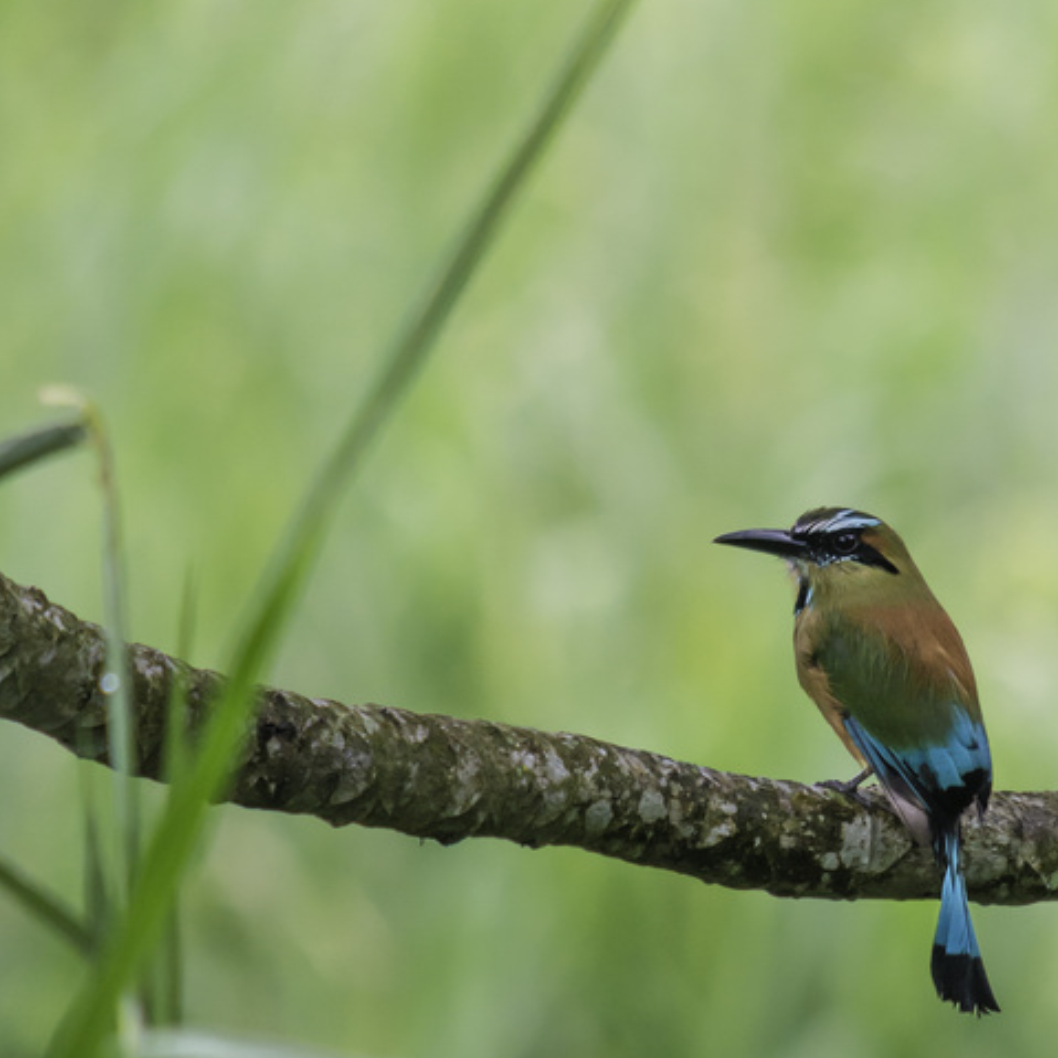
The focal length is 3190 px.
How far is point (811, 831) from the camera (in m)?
1.883
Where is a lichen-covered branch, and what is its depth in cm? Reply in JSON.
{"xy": [562, 767], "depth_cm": 176.1}
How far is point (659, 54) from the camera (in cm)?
275.6
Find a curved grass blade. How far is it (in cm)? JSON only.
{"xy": [219, 734], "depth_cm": 141.8}
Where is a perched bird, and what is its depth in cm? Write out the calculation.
Pixel: (893, 701)
Endpoints: (824, 511), (997, 1006)
Span in the image = sqrt((997 - 824)^2 + (1006 - 511)^2) = 524 px
Physical span ≈ 35.2 cm
Depth = focal length * physical span / span in the image = 3190 * 35.2 / 524 = 214.3 cm
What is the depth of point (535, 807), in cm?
175.3
